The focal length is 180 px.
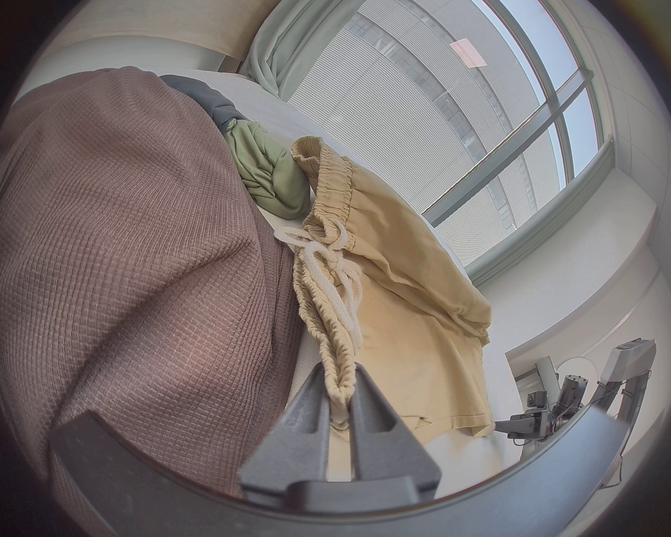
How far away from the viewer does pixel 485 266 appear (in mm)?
1455

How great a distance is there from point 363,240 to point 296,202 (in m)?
0.081

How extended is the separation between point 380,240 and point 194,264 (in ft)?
0.453

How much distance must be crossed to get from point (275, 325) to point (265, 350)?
20 millimetres

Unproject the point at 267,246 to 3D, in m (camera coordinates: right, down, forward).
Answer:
(-0.048, -0.016, 0.122)

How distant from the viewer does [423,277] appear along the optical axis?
6.45 inches

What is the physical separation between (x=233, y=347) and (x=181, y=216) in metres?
0.063

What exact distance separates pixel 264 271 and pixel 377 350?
0.114m

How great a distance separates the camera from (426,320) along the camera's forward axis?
21.2cm

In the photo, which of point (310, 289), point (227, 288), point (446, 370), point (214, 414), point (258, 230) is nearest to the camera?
point (214, 414)

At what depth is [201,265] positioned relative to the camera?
67mm

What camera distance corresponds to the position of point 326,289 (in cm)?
10.2

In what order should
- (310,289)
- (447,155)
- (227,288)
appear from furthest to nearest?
(447,155)
(310,289)
(227,288)

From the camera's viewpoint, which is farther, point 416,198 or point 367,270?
point 416,198

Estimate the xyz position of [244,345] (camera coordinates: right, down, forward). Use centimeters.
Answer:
(-4.0, 3.4, 7.2)

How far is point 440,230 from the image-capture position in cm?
135.1

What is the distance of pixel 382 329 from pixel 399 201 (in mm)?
119

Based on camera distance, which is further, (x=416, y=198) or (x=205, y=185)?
(x=416, y=198)

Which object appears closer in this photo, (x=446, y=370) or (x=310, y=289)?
(x=310, y=289)

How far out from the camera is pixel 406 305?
0.659ft

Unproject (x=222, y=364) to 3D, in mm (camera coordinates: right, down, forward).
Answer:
(-45, 39, 60)

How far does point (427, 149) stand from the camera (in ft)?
3.316

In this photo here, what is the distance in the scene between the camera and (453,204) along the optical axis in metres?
1.169
